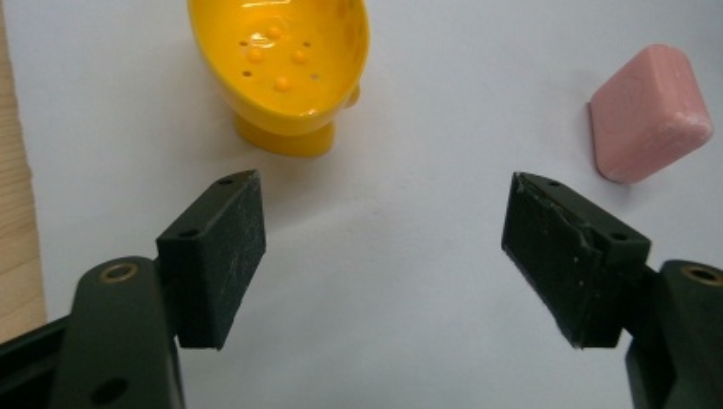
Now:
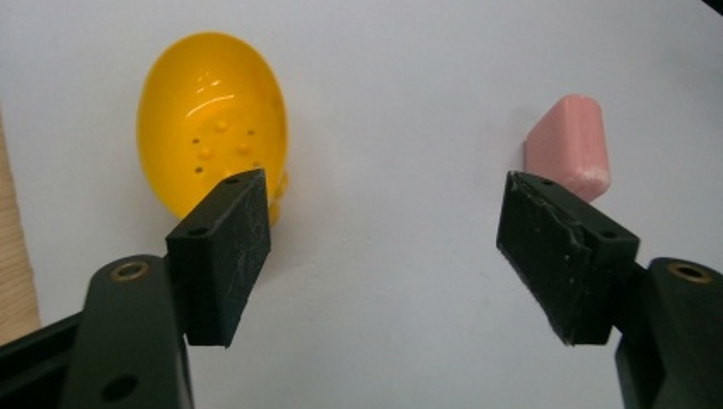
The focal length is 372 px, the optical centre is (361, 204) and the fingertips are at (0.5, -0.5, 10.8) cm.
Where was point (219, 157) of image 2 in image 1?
[270, 63]
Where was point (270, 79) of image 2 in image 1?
out of view
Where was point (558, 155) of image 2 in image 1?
[648, 102]
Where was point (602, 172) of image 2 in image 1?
[705, 120]
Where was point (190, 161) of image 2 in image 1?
[238, 62]
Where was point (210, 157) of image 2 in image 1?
[261, 62]
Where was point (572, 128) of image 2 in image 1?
[662, 75]
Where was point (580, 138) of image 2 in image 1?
[674, 85]
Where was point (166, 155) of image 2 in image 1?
[213, 47]
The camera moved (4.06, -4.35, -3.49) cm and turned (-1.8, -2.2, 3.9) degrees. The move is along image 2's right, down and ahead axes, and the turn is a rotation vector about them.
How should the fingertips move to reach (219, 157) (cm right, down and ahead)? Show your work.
In image 1: (270, 63)
Lens distortion: small
Corrected for the turn = (270, 63) rotated by (1.8, 2.2, -3.9) degrees = (274, 57)
Parallax in y = 57 - 157 = -100 px
Pixels from centre = 57 - 204 = -147 px
Depth = (focal length * move down - pixels from centre * move ahead) / parallax = (372 * (-4.35) - (-147) * (-3.49)) / (-100) = (-1618.2 - 513.03) / (-100) = -2131.23 / (-100) = 21.3 cm
Right of the camera = (x - centre x) * depth / focal length = (219 - 361) * 21.3 / 372 = -8.1 cm
Down from the camera = (y - centre y) * depth / focal length = (157 - 204) * 21.3 / 372 = -2.7 cm
From the fingertips = (right, down, depth) - fingertips = (-8.1, -2.7, 21.3) - (0.5, -0.5, 10.8) = (-8.6, -2.2, 10.5) cm
Would closing now pinch that exact spot? no
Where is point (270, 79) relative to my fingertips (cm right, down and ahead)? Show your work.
In image 1: out of view, so can't triangulate
Depth by eye ≈ 21.1 cm
Right of the camera = (x - centre x) * depth / focal length = (270 - 361) * 21.1 / 372 = -5.2 cm
Down from the camera = (y - centre y) * depth / focal length = (79 - 204) * 21.1 / 372 = -7.1 cm
From the fingertips = (right, down, depth) - fingertips = (-5.2, -7.1, 21.1) - (0.5, -0.5, 10.8) = (-5.7, -6.6, 10.3) cm
Would closing now pinch that exact spot? no
